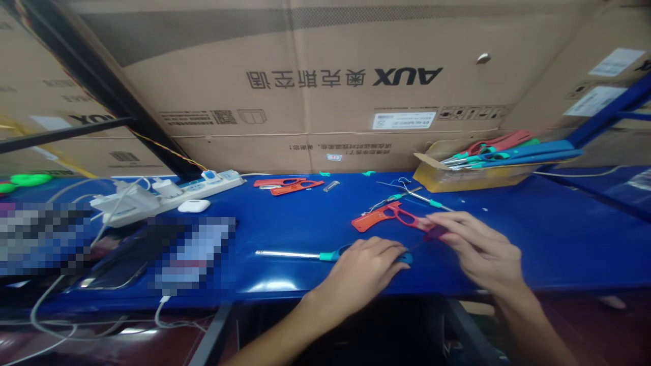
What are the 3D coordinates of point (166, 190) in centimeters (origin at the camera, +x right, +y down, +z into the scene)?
(-39.6, 2.2, 39.3)

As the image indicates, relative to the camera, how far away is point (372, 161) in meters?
0.507

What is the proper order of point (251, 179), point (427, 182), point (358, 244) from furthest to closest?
1. point (251, 179)
2. point (427, 182)
3. point (358, 244)

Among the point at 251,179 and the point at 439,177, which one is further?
the point at 251,179

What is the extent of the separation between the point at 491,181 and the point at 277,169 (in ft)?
1.970

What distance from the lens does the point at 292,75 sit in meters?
0.323

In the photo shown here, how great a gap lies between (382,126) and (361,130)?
0.053 meters

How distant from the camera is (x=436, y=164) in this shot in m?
0.392

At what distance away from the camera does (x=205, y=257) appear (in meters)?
0.303

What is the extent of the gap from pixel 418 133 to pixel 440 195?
0.765ft

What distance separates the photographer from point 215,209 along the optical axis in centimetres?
39.3

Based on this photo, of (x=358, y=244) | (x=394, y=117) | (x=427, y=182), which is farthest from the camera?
(x=427, y=182)

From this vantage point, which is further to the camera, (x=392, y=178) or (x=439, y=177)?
(x=392, y=178)

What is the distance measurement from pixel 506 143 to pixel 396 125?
10.83 inches

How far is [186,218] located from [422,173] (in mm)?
616

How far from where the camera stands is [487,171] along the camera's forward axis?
40.1 cm

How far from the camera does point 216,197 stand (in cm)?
43.0

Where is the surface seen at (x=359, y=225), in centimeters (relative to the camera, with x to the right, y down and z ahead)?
(6.0, 12.0, 34.4)

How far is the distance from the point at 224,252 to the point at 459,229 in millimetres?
386

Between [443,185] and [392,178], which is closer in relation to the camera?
[443,185]

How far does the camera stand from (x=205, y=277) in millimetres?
293

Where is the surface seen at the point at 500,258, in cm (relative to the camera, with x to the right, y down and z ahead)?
(18.2, 10.8, 17.7)

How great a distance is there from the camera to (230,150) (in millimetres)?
465
